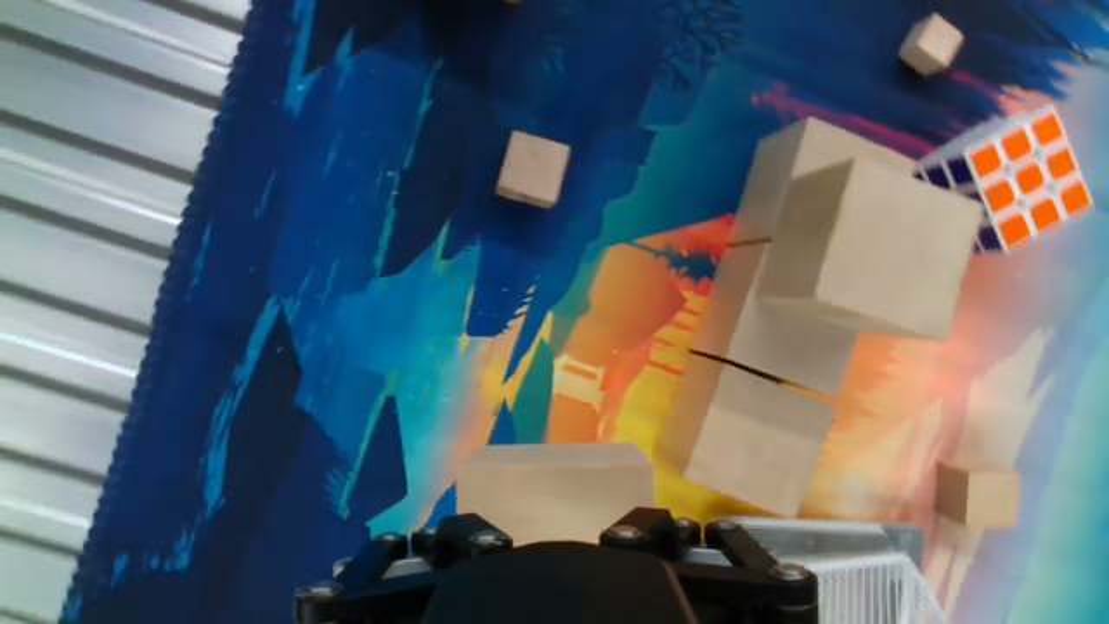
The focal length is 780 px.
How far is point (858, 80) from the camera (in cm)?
43.7
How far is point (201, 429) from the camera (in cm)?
40.0
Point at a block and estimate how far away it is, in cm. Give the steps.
Location: (538, 156)
Edges: (524, 201), (542, 139)
Apparent size = sqrt((542 - 524)^2 + (201 - 139)^2) = 65 px
Actual size ≈ 3.2 cm
Distance = focal length * actual size / apparent size = 780 * 3.2 / 65 = 38.4 cm
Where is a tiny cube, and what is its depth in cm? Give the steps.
Location: (976, 487)
Edges: (976, 527), (979, 465)
Apparent size = sqrt((979 - 976)^2 + (527 - 465)^2) = 62 px
Actual size ≈ 3.4 cm
Distance = focal length * actual size / apparent size = 780 * 3.4 / 62 = 42.8 cm
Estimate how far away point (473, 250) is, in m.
0.414
